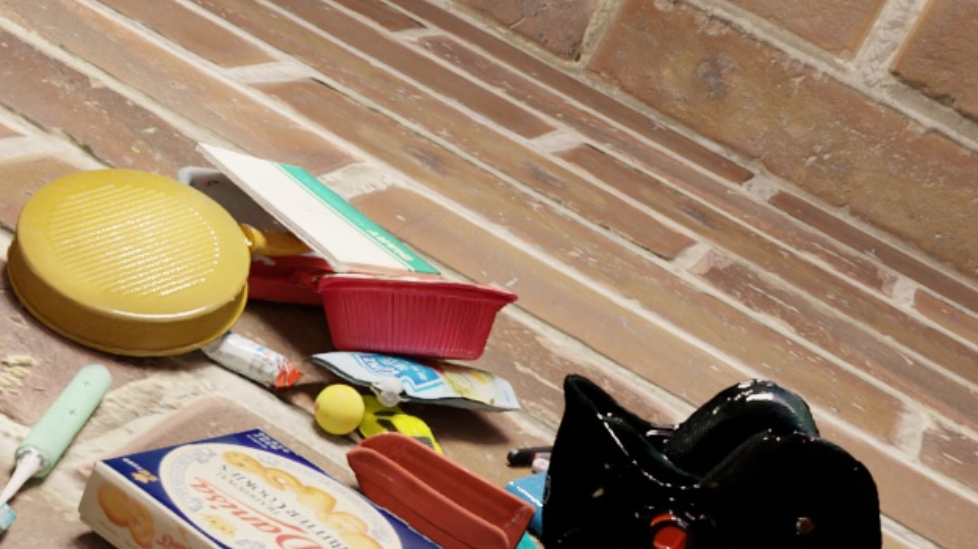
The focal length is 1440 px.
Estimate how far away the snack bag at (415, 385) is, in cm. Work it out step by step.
Opposite edges: (316, 366), (513, 391)
Actual span ≈ 17.3 cm
Span in the image = √((513 - 316)² + (391 - 366)²) = 199 px
Depth = focal length × actual span / span in the image = 1440 × 17.3 / 199 = 125.2 cm
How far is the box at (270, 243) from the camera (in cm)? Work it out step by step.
Opposite edges: (176, 175), (320, 305)
Actual span ≈ 18.6 cm
Span in the image = √((320 - 176)² + (305 - 175)²) = 194 px
Depth = focal length × actual span / span in the image = 1440 × 18.6 / 194 = 138.1 cm
